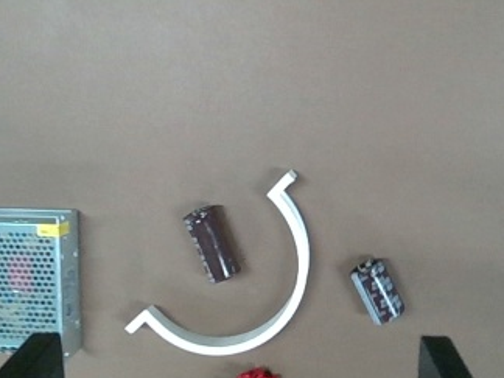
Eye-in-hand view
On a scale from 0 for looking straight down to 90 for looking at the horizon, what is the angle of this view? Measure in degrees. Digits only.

12

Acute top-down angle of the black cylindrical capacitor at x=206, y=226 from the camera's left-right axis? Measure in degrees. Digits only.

66

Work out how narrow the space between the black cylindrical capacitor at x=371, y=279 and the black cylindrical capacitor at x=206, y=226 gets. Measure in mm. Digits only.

95

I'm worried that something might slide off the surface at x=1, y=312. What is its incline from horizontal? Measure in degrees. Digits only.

2

